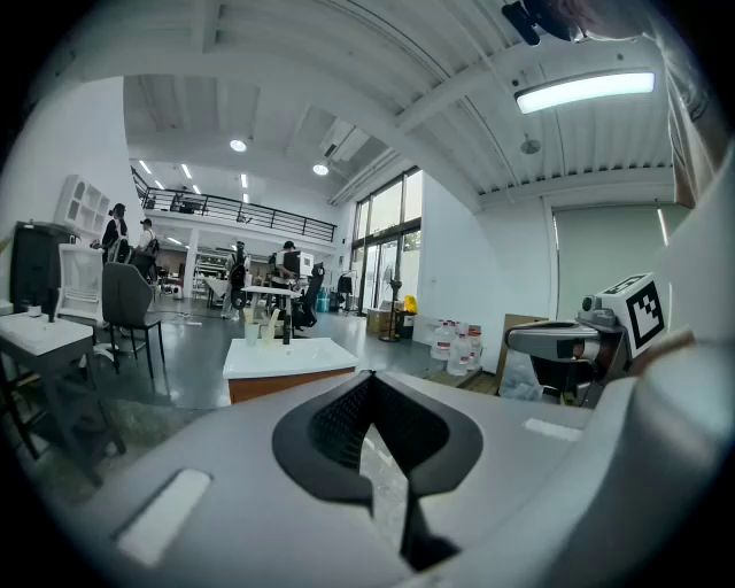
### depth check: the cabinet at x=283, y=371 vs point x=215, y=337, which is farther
point x=215, y=337

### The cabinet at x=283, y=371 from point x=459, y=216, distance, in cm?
334.6 centimeters

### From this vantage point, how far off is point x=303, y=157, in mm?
4676 millimeters

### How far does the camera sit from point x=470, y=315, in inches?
99.7 inches

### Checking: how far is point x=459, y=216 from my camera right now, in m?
2.760 meters

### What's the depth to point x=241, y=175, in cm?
435.8 centimeters

